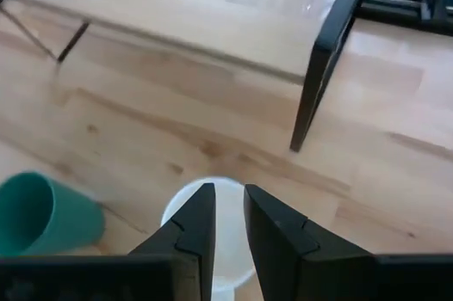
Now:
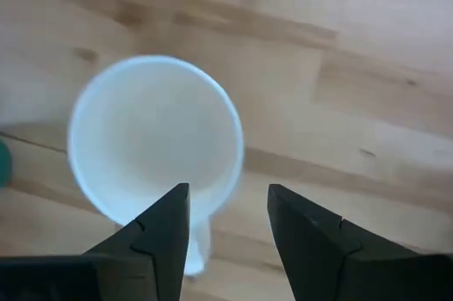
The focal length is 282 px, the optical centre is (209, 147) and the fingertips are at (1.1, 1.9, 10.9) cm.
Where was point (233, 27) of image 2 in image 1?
[276, 170]
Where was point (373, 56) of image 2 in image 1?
[379, 208]
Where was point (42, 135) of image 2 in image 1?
[132, 215]
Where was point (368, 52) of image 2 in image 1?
[375, 205]
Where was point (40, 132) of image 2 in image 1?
[131, 213]
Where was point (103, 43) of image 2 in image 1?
[189, 163]
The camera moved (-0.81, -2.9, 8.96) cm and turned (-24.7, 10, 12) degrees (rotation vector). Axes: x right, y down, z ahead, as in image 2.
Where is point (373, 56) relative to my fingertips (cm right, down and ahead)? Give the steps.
Match in image 1: (379, 208)
Lens distortion: small
Corrected for the turn = (379, 208) rotated by (24.7, -10, -12) degrees = (317, 55)
Parallax in x = 317 - 373 = -56 px
Pixels from centre = 317 - 209 = 108 px
Depth = (focal length · move right - pixels from centre · move ahead) / parallax = (282 · (-0.81) - 108 · 8.96) / (-56) = (-228.42 - 967.68) / (-56) = -1196.1 / (-56) = 21.4 cm
Right of the camera ≈ 12.6 cm
Down from the camera ≈ -7.0 cm
From the fingertips = (right, down, depth) - fingertips = (12.6, -7.0, 21.4) - (1.1, 1.9, 10.9) = (11.5, -8.9, 10.5) cm
Between the fingers? no
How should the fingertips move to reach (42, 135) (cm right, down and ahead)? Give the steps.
Match in image 1: (132, 215)
Lens distortion: small
Corrected for the turn = (132, 215) rotated by (24.7, -10, -12) degrees = (82, 113)
Parallax in x = 82 - 42 = 40 px
Pixels from centre = 82 - 209 = -127 px
Depth = (focal length · move right - pixels from centre · move ahead) / parallax = (282 · (-0.81) - (-127) · 8.96) / 40 = (-228.42 - (-1137.92)) / 40 = 909.5 / 40 = 22.7 cm
Right of the camera ≈ -13.6 cm
Down from the camera ≈ -1.0 cm
From the fingertips = (right, down, depth) - fingertips = (-13.6, -1.0, 22.7) - (1.1, 1.9, 10.9) = (-14.7, -2.9, 11.8) cm
Between the fingers? no
